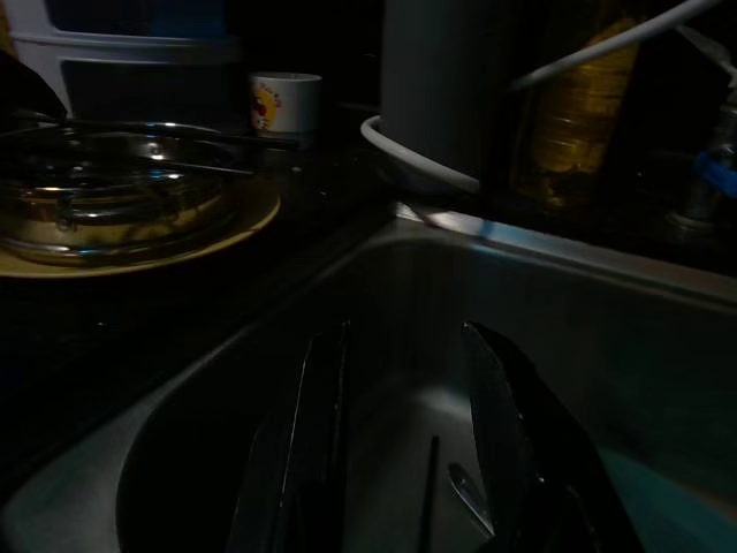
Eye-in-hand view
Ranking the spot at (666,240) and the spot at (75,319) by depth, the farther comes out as the spot at (666,240).
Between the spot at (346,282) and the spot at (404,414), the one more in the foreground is the spot at (346,282).
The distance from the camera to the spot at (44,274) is 24.1 centimeters.
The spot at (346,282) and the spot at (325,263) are 2.7 centimeters apart.
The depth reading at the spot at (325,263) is 36.3 centimeters.
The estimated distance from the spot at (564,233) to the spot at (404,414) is 22.9 centimeters.
